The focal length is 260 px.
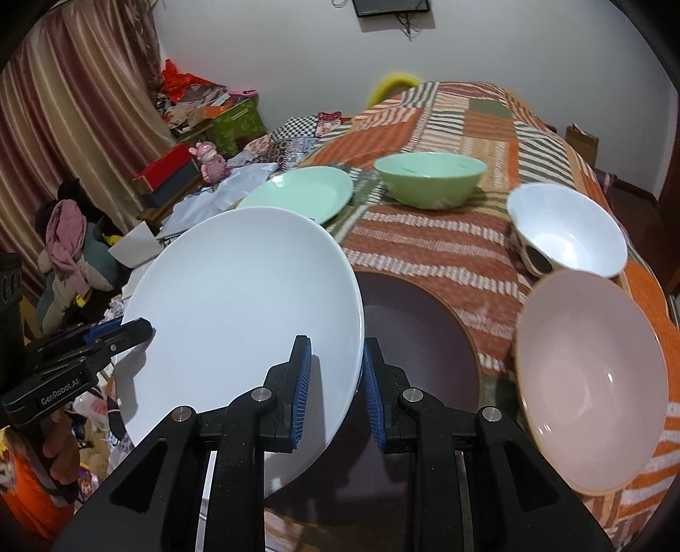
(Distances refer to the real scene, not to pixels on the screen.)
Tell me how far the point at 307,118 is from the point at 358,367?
1.14 meters

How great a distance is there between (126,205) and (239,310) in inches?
67.12

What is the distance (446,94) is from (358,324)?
693 millimetres

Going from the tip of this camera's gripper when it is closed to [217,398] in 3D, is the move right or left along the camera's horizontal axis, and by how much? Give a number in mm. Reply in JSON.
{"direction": "left", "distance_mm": 71}

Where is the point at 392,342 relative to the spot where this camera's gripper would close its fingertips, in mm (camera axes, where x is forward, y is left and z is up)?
(48, -41, -6)

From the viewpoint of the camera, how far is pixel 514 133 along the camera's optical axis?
14.65 inches

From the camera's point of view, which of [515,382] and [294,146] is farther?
[294,146]

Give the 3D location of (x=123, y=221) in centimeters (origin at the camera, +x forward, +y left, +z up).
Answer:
(121.2, 129.0, 37.2)

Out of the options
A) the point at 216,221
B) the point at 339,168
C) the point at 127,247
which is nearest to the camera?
the point at 216,221

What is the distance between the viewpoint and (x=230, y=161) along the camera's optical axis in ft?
3.35

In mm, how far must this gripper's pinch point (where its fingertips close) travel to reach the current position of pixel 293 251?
68

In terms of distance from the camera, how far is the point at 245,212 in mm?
179

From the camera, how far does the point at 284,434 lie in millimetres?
65

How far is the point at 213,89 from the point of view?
1.42 m

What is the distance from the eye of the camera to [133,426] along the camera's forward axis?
0.12m

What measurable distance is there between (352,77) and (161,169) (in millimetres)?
1189

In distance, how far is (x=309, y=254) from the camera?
0.15 meters

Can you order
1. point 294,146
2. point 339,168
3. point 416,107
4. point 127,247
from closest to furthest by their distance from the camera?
point 339,168
point 416,107
point 127,247
point 294,146

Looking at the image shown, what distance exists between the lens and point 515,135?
0.37 meters

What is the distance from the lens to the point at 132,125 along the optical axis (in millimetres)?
1114

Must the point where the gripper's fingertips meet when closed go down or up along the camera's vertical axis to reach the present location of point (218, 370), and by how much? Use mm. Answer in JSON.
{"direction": "down", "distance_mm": 19}

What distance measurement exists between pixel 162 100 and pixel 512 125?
7.080ft

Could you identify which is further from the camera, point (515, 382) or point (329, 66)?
point (329, 66)

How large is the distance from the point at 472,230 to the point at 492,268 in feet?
0.18

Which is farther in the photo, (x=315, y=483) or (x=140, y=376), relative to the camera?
(x=140, y=376)

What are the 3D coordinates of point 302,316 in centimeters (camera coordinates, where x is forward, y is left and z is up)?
(14.4, 1.6, -1.9)

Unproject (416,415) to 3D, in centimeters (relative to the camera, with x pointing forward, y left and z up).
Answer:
(6.9, -2.5, -4.0)
